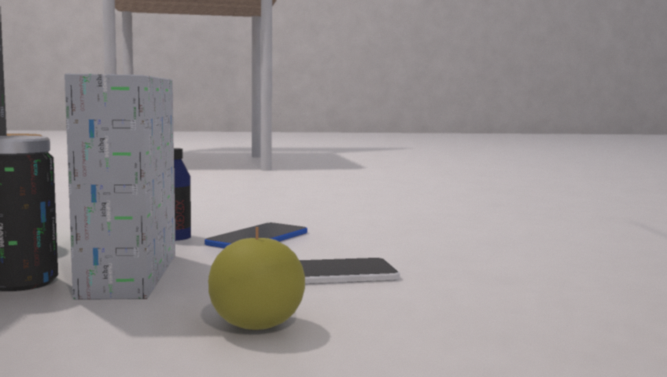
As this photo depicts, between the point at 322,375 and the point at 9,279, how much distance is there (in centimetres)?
35.3

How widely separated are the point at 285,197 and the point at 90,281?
677 millimetres

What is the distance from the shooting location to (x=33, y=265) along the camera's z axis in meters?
0.66

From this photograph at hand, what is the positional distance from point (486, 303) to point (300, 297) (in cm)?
19.5

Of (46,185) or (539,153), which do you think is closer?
(46,185)

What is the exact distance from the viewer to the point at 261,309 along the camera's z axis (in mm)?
531

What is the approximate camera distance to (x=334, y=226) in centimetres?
101.2

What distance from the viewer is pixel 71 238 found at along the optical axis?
0.63 m

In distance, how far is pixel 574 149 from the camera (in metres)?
2.67

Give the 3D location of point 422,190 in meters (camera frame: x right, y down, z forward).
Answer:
(0.187, 0.004, 1.423)

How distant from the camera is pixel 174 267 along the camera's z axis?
0.76 m

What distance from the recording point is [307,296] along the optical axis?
2.155ft

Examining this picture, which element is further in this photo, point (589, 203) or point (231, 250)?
point (589, 203)

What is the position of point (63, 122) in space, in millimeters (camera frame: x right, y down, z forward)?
(-1354, -333, 3404)

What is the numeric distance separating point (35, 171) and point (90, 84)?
11.1 centimetres

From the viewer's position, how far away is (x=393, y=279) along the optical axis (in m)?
0.72

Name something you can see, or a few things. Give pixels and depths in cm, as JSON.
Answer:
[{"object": "phone", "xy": [264, 232], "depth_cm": 92.2}]

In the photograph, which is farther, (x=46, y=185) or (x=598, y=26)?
(x=598, y=26)
